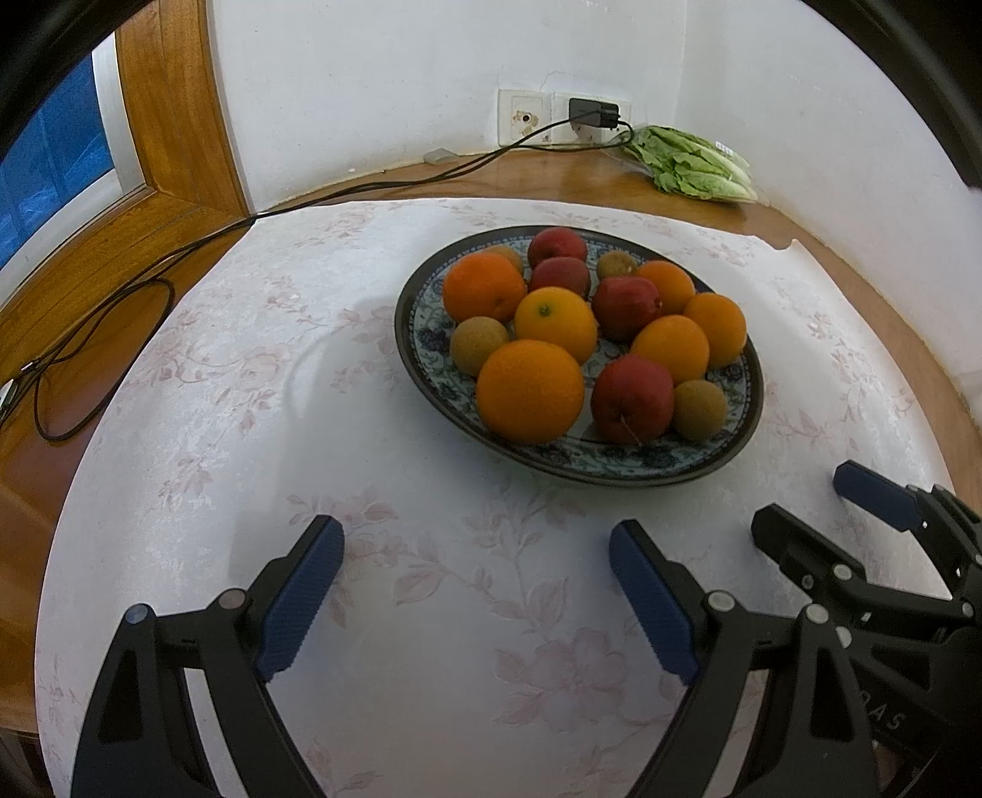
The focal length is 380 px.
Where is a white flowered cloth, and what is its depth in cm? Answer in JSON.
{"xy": [475, 655], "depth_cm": 9.5}
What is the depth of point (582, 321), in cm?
13.0
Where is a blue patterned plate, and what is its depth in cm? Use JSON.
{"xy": [424, 328], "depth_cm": 16.2}
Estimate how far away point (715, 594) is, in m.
0.06
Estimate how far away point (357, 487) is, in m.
0.13
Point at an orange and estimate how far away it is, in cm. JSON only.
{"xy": [529, 383], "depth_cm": 11.2}
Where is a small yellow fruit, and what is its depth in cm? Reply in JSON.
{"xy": [479, 336], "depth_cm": 13.8}
